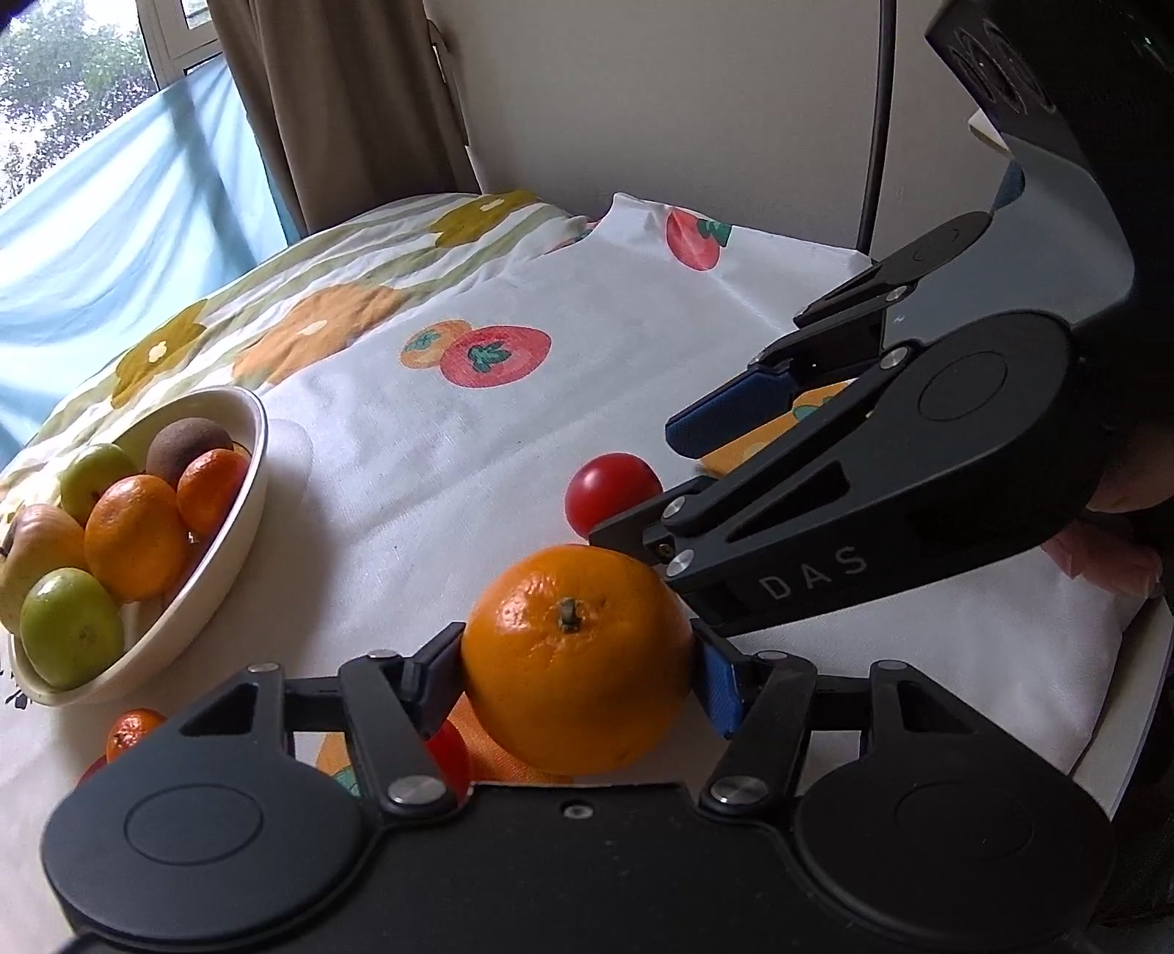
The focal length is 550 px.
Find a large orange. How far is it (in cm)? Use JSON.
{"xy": [577, 647], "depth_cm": 11.4}
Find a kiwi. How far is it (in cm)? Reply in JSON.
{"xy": [181, 442], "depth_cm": 21.9}
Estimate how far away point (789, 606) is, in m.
0.094
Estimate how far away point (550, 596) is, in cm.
12.3
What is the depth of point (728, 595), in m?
0.099
